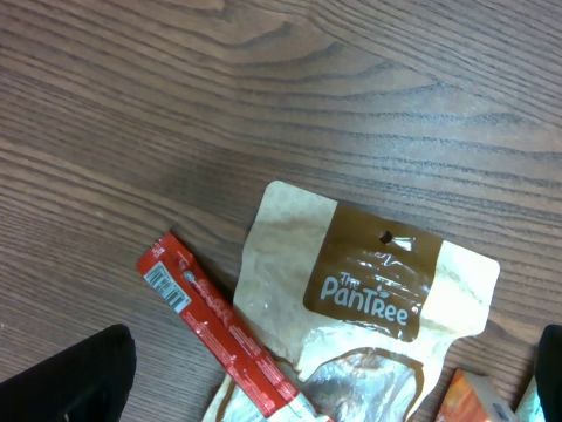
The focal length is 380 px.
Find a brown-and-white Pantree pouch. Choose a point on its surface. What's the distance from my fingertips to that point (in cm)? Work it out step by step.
Where the fingertips would meet: at (325, 347), depth ≈ 9.5 cm
Brown-and-white Pantree pouch: at (360, 294), depth ≈ 22.0 cm
Forward = object depth - fingertip depth = 22.0 - 9.5 = 12.5 cm
Right of the fingertips ≈ 1.9 cm
Down from the fingertips ≈ 1.4 cm
Total distance = √(forward² + right² + down²) = √(12.5² + 1.9² + 1.4²) = 12.7 cm
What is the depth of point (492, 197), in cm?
23.6
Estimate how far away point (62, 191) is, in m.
0.231
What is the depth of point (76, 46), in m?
0.217
